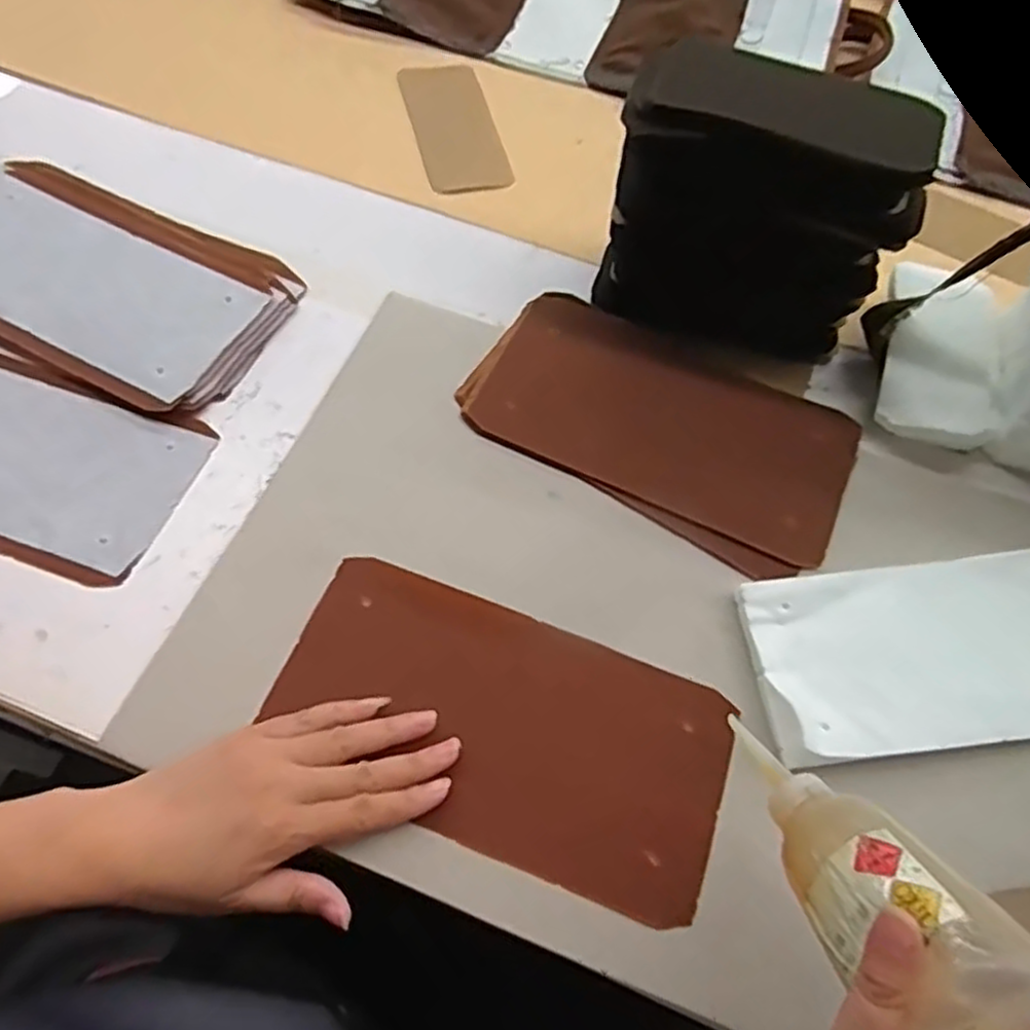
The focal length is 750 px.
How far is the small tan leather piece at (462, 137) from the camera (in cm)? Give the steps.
Edge pixels: (436, 67), (475, 192)
Real size ≈ 11.6 cm
Size in pixels = √((475 − 436)² + (192 − 67)²) = 131 px
Depth = focal length × real size / size in pixels = 750 × 11.6 / 131 = 66.4 cm
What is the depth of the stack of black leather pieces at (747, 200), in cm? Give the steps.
Edge pixels: (620, 155), (918, 233)
Real size ≈ 20.4 cm
Size in pixels = √((918 − 620)² + (233 − 155)²) = 308 px
Depth = focal length × real size / size in pixels = 750 × 20.4 / 308 = 49.7 cm
